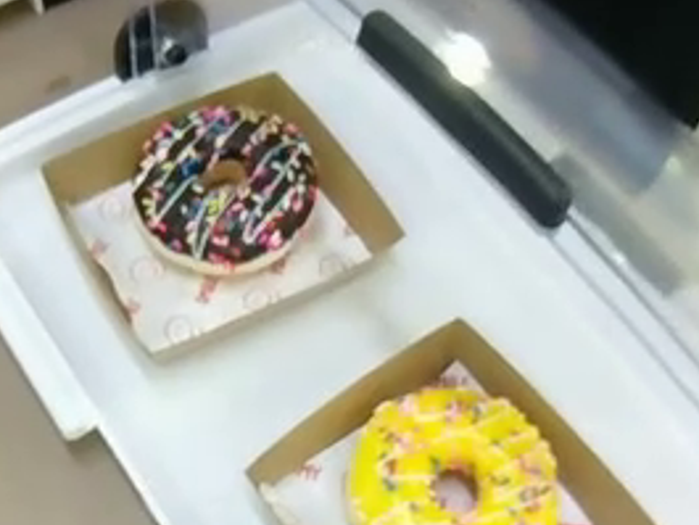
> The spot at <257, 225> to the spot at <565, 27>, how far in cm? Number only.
17.9
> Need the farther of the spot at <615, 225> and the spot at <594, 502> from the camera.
spot at <594, 502>
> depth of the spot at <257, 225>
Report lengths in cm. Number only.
45.8
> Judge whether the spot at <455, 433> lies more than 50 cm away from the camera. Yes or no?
No
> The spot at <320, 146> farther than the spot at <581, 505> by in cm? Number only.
7.9
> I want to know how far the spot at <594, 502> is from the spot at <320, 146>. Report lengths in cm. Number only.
22.5
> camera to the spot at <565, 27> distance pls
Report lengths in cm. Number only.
35.7
